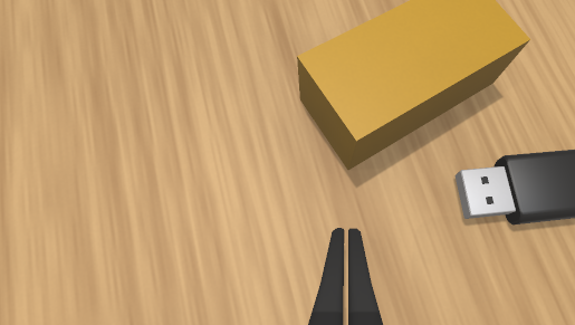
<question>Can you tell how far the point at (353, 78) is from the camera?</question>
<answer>0.084m</answer>
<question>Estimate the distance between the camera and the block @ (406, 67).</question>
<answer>0.084m</answer>
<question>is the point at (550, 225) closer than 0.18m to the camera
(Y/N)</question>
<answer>Y</answer>
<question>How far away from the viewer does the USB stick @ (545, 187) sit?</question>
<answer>0.085m</answer>
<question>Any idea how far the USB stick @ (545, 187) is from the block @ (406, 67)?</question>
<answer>0.046m</answer>
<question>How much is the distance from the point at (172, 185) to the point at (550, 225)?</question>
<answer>0.099m</answer>
